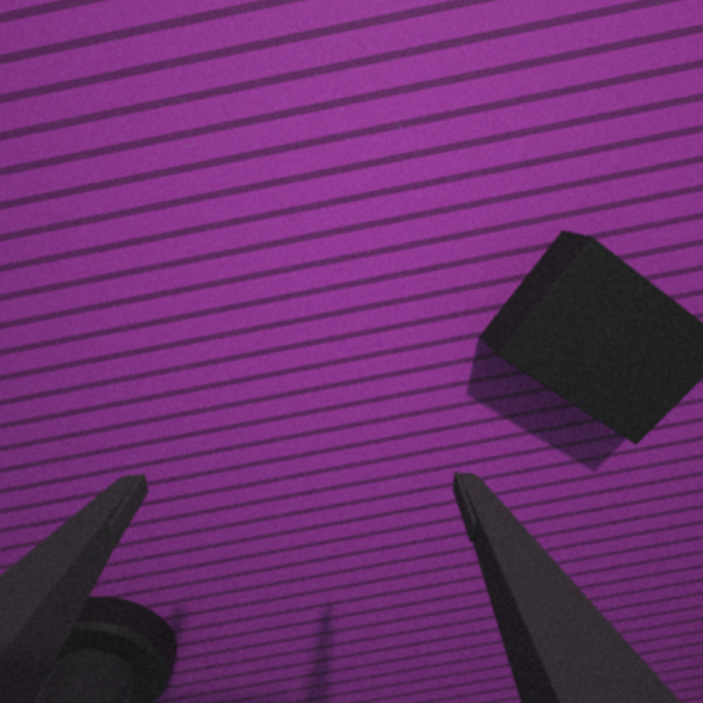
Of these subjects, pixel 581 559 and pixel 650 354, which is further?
pixel 581 559

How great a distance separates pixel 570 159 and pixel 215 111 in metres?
0.16

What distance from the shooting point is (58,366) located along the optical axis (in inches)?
8.84

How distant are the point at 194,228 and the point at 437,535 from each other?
0.23 m

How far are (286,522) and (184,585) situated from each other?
0.271 ft

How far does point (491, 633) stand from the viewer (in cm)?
31.4

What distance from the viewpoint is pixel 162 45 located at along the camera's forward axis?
0.578 ft

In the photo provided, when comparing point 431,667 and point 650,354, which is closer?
point 650,354

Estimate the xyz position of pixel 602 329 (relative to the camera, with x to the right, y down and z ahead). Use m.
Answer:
(0.115, -0.011, 0.203)

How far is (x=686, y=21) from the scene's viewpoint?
0.600ft

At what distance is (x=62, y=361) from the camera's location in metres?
0.22

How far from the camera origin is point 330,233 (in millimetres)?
207

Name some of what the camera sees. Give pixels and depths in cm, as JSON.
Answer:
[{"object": "box", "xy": [604, 337], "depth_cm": 20.4}]

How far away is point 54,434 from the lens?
0.783ft

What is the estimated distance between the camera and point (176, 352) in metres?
0.23

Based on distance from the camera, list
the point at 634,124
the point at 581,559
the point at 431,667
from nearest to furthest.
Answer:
the point at 634,124, the point at 581,559, the point at 431,667

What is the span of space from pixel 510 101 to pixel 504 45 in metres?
0.02

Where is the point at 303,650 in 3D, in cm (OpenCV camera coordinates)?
(-3.3, 20.8, 31.1)
